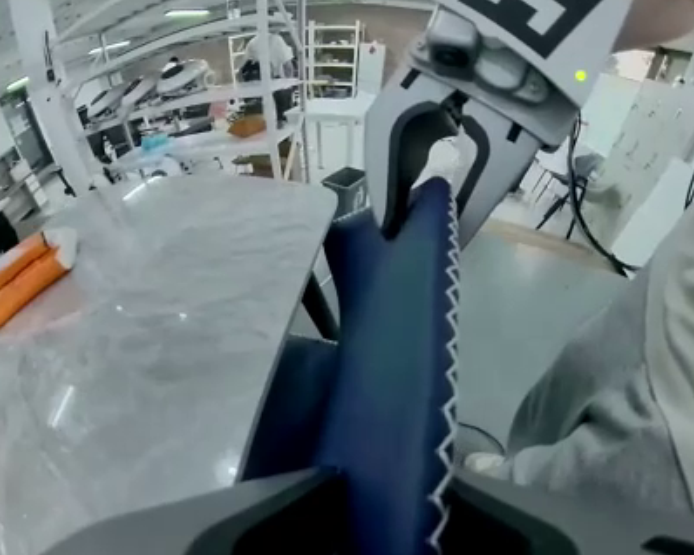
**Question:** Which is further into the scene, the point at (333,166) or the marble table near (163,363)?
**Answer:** The point at (333,166).

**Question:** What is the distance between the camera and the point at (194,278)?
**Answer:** It's about 24.9 cm away.

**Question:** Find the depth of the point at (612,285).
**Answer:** It's roughly 136.1 cm from the lens.

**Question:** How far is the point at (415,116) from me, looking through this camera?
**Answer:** It's roughly 16.3 cm from the lens.

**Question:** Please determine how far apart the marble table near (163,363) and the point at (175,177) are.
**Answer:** Just about 40.4 cm.

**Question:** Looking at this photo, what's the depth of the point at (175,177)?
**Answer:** It's 45.0 cm away.

